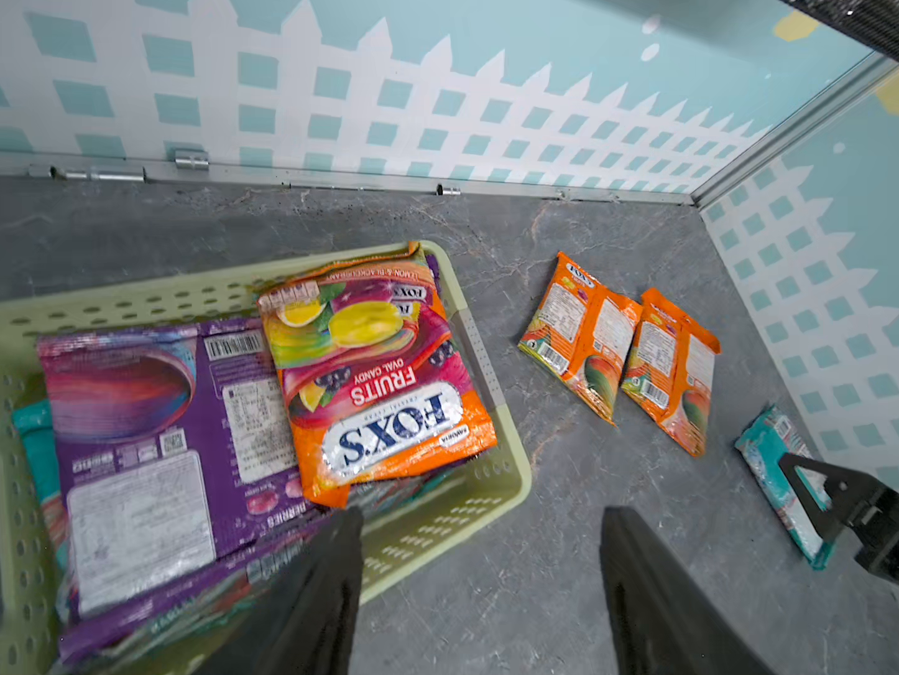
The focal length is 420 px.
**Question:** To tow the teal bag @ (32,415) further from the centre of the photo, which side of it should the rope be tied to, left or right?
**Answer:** Left

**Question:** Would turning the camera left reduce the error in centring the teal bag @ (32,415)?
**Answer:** Yes

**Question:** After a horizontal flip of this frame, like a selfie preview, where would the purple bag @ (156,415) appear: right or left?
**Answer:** Right

